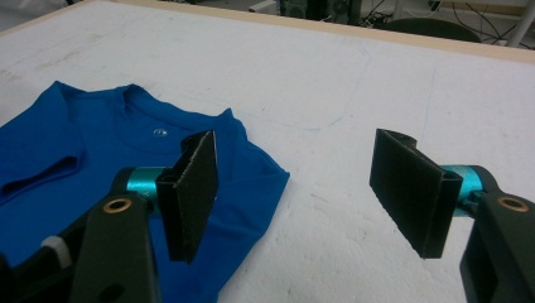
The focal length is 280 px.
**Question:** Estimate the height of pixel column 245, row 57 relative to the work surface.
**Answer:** Its height is 0 mm.

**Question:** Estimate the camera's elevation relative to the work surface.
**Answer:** It's 174 mm up.

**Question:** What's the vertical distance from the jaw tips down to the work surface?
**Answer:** The drop is 88 mm.

